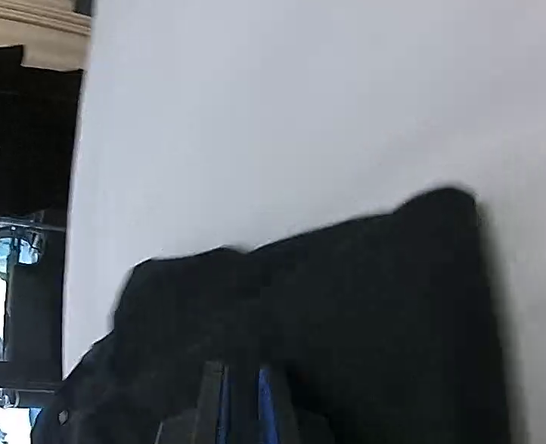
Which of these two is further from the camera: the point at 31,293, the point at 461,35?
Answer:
the point at 31,293
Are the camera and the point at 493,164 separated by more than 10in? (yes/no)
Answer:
no
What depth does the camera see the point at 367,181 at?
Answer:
5.9in
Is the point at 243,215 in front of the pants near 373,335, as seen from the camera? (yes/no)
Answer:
no
